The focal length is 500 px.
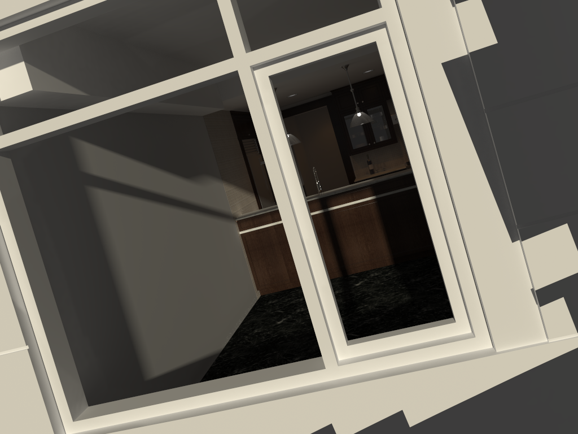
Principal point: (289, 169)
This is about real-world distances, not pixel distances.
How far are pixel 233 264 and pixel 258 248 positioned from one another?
1.89ft

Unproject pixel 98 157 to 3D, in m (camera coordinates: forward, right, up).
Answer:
(3.86, -1.48, 0.09)

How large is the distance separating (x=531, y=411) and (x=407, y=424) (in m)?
0.56

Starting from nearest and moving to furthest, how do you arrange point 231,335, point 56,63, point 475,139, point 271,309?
point 475,139 → point 56,63 → point 231,335 → point 271,309

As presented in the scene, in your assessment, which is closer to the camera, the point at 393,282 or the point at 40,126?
the point at 40,126

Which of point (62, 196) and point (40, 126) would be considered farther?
point (62, 196)

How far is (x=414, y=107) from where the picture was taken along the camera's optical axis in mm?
2308

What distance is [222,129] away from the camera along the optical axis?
7020 mm

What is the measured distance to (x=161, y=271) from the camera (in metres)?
4.31

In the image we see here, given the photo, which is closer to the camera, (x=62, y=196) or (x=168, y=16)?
(x=62, y=196)

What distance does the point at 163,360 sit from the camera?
13.0ft

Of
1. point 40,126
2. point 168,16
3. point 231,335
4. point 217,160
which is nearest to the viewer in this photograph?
point 40,126

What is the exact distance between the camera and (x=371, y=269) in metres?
6.36

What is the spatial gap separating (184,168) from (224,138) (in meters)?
1.69

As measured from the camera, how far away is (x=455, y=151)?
7.37ft

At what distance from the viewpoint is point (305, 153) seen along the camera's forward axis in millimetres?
13034

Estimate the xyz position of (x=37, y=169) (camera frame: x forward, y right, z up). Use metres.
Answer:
(3.17, -1.60, 0.00)

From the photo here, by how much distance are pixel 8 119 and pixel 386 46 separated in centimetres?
229

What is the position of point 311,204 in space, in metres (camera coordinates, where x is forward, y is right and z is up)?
(6.35, 0.28, -0.45)

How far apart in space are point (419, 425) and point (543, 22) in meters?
1.90

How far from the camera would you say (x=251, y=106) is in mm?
2431

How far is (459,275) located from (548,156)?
66cm

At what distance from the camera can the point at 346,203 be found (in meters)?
6.26
